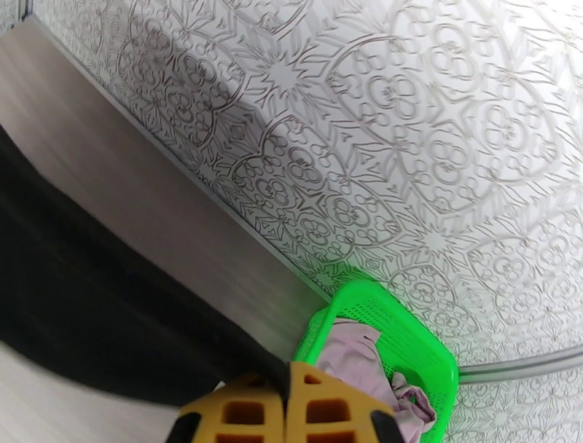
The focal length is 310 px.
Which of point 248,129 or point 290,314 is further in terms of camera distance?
point 290,314

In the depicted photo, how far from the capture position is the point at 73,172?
320mm

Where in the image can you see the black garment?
[87,312]

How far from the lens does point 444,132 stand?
0.235m

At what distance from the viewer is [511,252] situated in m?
0.277

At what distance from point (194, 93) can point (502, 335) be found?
0.570 meters

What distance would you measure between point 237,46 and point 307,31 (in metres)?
0.078

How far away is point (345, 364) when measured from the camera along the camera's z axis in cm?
43.7

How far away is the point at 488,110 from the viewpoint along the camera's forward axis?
197mm

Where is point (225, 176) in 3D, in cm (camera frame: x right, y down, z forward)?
(-8.7, -6.5, 41.1)

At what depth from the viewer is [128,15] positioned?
271 mm

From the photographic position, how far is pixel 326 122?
287 mm

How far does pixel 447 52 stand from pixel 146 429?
49.1cm

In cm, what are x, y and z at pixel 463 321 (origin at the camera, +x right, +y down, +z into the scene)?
(27.1, 15.0, 39.8)

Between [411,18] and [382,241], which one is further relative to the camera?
[382,241]

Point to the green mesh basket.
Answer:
(431, 364)

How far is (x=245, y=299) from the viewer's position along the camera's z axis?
40.5 cm

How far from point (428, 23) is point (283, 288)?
380 millimetres

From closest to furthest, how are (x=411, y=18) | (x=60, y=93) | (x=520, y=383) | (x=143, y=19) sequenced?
(x=411, y=18)
(x=143, y=19)
(x=60, y=93)
(x=520, y=383)
